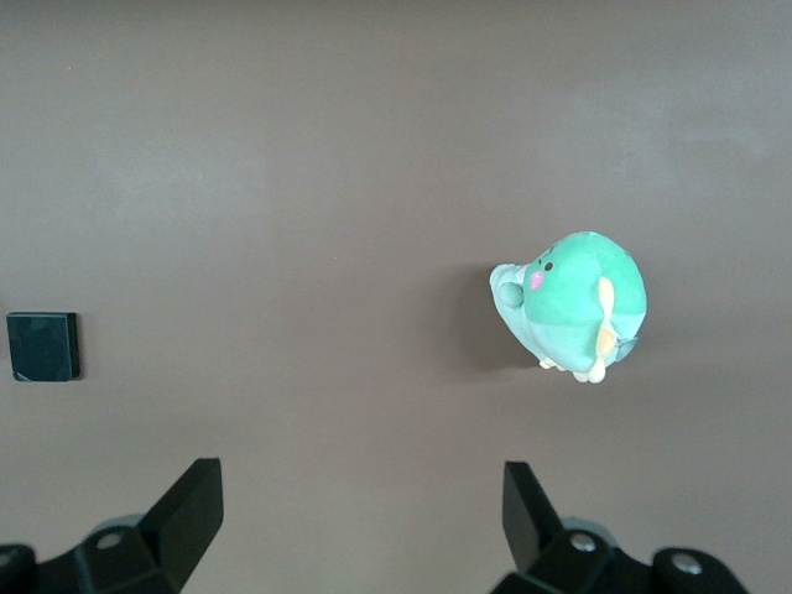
Prompt: How far are the fingers' ends from the plush (inches)?
Response: 11.4 in

